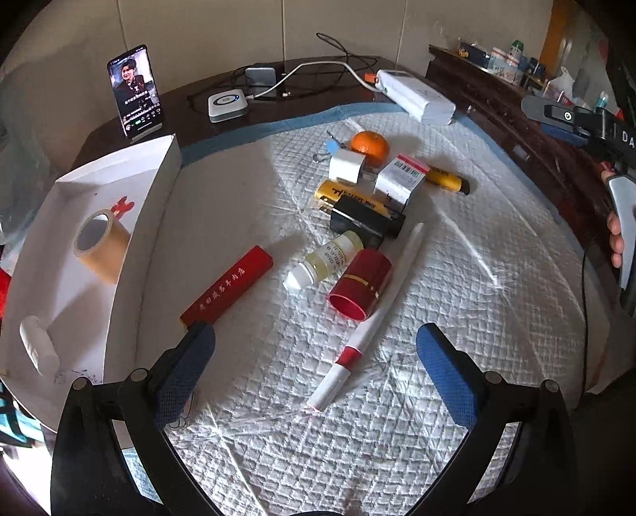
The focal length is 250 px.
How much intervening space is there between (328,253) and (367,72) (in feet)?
1.667

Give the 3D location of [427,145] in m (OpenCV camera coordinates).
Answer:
(0.147, -0.150, 0.273)

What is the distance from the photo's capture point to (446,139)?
0.924 feet

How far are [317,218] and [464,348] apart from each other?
0.159 metres

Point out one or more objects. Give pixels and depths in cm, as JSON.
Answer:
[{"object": "white box", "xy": [158, 186], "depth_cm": 18.8}]

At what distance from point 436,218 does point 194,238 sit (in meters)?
0.221

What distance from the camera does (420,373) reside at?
14.2 cm

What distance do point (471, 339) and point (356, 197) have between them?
5.89 inches

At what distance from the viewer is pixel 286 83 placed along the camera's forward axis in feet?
1.215

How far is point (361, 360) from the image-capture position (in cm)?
14.7

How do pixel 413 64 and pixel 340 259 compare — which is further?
pixel 413 64

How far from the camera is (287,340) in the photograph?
15.5 cm

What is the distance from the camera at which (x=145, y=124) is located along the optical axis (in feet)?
0.902

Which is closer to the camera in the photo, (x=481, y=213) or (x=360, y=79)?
(x=481, y=213)

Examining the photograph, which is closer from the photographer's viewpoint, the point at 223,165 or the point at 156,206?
the point at 156,206

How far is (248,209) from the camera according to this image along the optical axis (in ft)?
0.687

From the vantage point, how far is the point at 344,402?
13.4 cm

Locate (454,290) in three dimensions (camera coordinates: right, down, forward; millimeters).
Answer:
(110, 25, 171)
